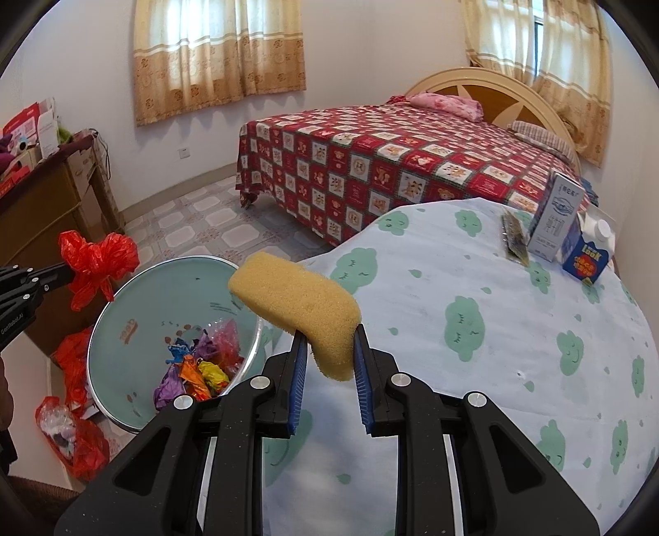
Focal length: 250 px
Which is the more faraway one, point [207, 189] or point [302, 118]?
Point [207, 189].
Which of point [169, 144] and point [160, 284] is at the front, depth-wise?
Point [160, 284].
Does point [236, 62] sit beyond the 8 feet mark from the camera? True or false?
False.
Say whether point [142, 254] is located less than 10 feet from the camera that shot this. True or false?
True.
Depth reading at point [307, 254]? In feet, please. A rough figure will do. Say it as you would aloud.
Four feet.
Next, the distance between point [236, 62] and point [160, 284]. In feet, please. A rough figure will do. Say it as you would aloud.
Seven feet.
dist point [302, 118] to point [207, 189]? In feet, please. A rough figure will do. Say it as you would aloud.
Four feet.
